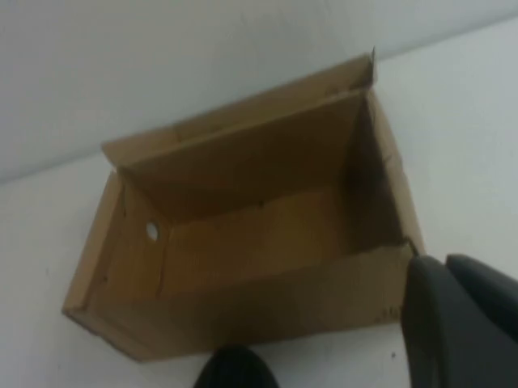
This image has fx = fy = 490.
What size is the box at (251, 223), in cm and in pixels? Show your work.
True span ≈ 33.1 cm
Edge pixels: (77, 271), (405, 181)
Span in the image = √((405 - 77)² + (271 - 181)²) = 340 px
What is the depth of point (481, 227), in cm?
47.7
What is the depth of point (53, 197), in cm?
88.6
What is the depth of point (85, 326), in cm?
46.7
